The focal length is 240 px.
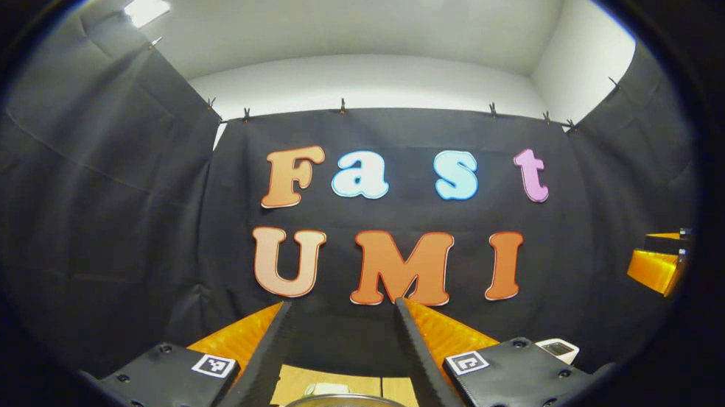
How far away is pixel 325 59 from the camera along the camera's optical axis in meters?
2.14

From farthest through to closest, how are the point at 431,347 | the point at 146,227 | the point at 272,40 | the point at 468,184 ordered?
the point at 272,40
the point at 468,184
the point at 146,227
the point at 431,347

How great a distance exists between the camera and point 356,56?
2.13m

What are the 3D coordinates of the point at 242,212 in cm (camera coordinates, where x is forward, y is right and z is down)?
(97.4, -54.3, 4.9)

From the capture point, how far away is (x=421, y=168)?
37.10 inches

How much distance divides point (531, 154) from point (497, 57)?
6.550ft

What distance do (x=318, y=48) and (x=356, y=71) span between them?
60.8 cm

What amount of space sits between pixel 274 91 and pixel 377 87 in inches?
41.62

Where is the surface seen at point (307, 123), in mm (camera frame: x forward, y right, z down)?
(1133, -278, -474)

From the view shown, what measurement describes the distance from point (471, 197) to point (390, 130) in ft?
1.64

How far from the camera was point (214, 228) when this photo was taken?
36.32 inches

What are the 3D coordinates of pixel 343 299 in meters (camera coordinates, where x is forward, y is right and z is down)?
(0.803, -0.062, 0.402)

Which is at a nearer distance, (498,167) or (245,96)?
(498,167)

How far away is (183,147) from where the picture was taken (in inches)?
33.17

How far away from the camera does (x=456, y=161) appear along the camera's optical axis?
93.3 cm

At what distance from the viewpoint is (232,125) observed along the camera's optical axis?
114.6 cm

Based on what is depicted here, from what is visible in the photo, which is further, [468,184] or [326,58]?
[326,58]

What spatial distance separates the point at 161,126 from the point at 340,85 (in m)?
1.80

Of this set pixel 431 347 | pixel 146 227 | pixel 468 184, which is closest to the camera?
pixel 431 347

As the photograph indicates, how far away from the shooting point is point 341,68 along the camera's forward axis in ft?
6.88

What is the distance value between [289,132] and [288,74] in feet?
5.21

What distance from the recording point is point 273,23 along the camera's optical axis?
160.8 cm

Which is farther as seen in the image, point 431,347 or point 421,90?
point 421,90
